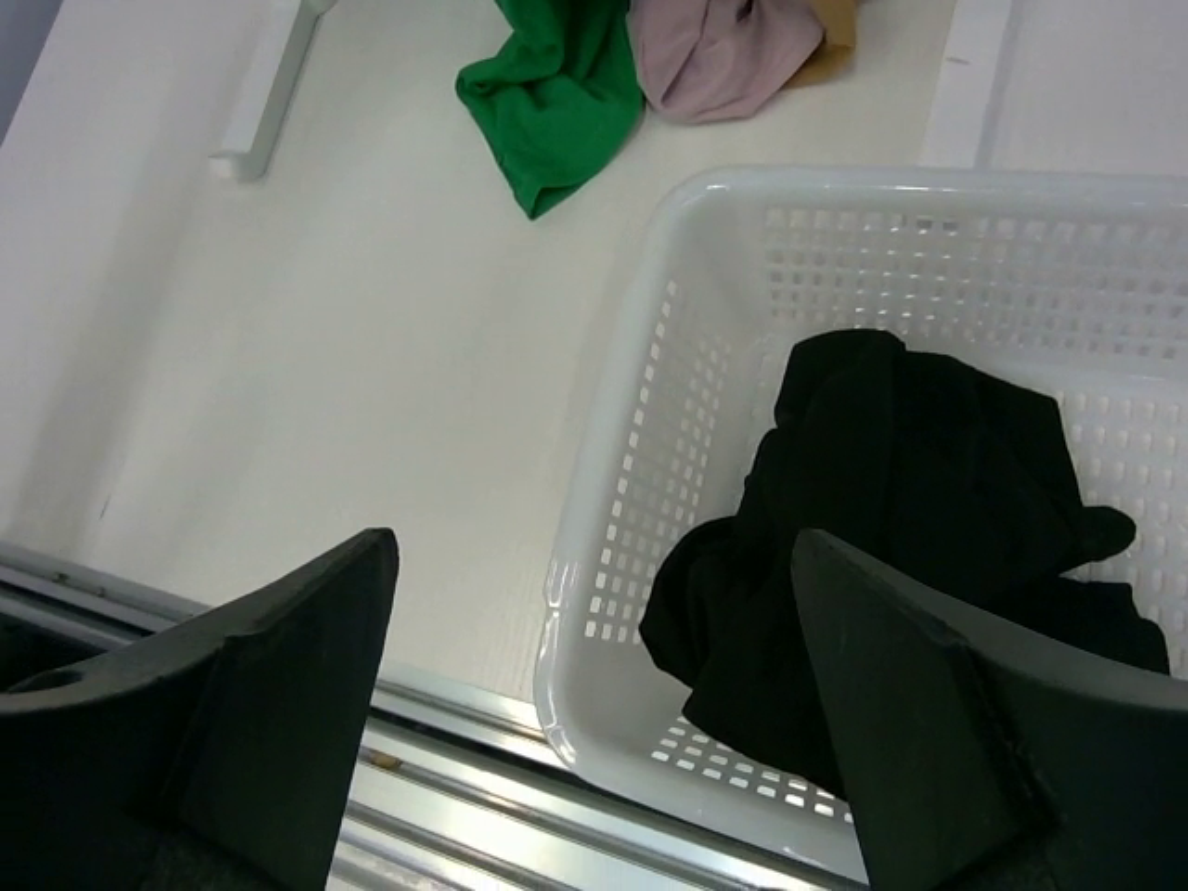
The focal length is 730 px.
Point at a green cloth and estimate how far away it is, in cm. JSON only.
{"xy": [554, 103], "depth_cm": 46.0}
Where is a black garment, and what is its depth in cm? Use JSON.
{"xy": [930, 463], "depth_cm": 27.3}
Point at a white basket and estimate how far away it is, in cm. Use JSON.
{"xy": [1045, 279], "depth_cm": 30.6}
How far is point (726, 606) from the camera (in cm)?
30.2
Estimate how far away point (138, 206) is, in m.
0.588
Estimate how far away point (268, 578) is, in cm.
46.5
